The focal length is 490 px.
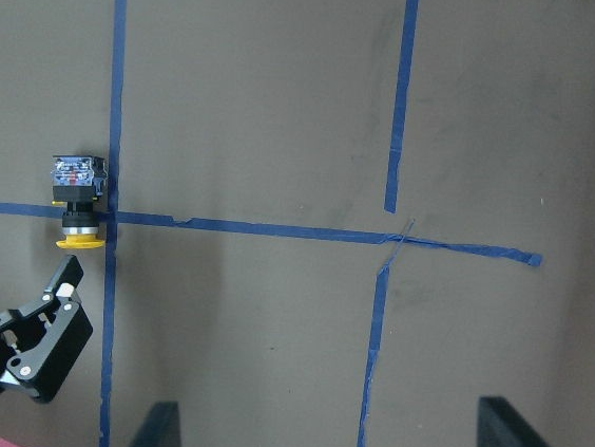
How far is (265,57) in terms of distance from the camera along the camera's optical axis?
411 millimetres

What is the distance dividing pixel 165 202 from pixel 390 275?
208 millimetres

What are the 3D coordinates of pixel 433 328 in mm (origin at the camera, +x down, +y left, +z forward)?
(93, -120, 436)

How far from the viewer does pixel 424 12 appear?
15.94 inches

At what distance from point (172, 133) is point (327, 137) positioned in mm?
133

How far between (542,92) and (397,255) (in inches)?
7.06

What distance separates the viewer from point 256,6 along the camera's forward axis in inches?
16.01

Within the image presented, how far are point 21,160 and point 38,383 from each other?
22.6 centimetres

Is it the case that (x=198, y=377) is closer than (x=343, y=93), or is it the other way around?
(x=343, y=93)

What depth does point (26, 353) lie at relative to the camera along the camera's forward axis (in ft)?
0.94

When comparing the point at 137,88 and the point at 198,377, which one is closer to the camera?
the point at 137,88

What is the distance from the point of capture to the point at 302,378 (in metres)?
0.44

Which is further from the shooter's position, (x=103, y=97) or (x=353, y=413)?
(x=353, y=413)

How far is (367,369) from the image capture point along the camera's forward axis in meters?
0.44

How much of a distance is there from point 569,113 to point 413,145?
0.13 meters

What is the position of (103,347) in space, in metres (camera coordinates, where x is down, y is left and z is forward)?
(0.113, 0.178, 0.444)

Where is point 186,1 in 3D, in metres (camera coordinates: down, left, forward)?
(-0.183, 0.092, 0.407)

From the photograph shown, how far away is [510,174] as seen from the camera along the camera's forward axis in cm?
41.9

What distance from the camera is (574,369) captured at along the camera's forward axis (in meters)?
0.44

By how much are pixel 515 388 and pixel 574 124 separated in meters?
0.23

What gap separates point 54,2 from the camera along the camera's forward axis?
40.9 centimetres
